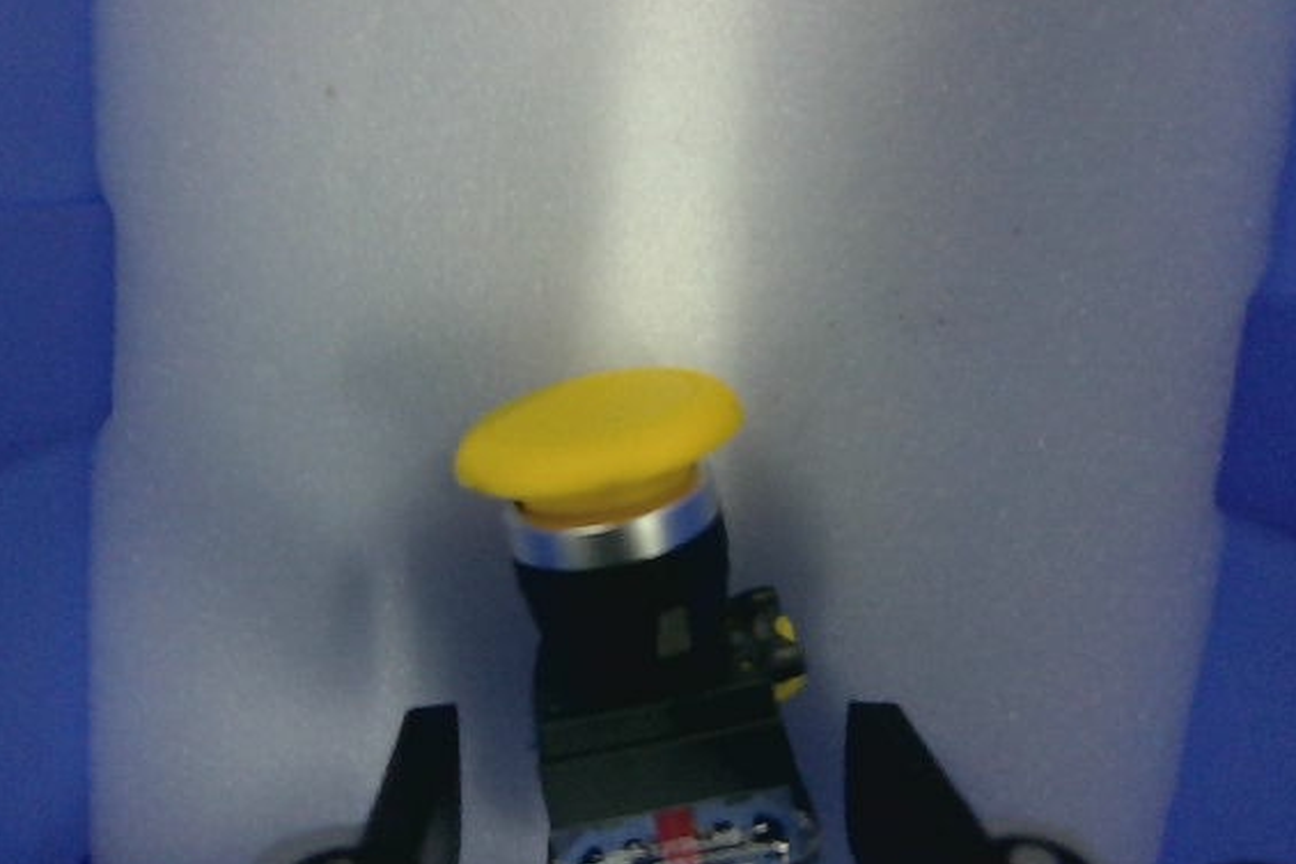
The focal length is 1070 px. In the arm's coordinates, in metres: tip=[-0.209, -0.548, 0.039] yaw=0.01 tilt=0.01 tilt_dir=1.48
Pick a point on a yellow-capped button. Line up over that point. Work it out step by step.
Yellow-capped button: at (597, 448)
Where the gripper would land: (652, 761)
Gap right in the image ≈ -0.007 m
Gap up in the image ≈ 0.051 m
Image right, in the arm's axes = (cos(yaw), sin(yaw)) = (cos(0.01), sin(0.01)) = (1.000, 0.010)
Image up, in the arm's axes = (-sin(yaw), cos(yaw)) = (-0.010, 1.000)
Move = gap right * image right + gap up * image up = -0.007 * (1.000, 0.010) + 0.051 * (-0.010, 1.000) = (-0.008, 0.051) m
New position = tip + move = (-0.209, -0.548) + (-0.008, 0.051) = (-0.217, -0.497) m
Length of the move = sqrt((-0.008)^2 + 0.051^2) = 0.052 m
Already lined up (within 0.02 m)? 0.052 >= 0.02, so no
